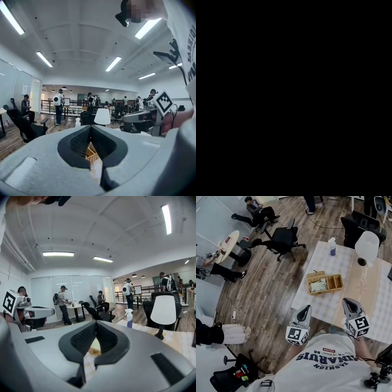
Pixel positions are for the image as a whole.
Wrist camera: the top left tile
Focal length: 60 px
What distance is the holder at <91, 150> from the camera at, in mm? 351 mm
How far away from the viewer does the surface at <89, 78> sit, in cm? 379.9 cm
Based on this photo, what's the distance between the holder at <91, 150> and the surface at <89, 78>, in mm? 3897 mm
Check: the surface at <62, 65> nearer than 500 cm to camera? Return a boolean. True
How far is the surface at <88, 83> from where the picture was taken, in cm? 378.7 cm
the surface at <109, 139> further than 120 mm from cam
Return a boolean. False
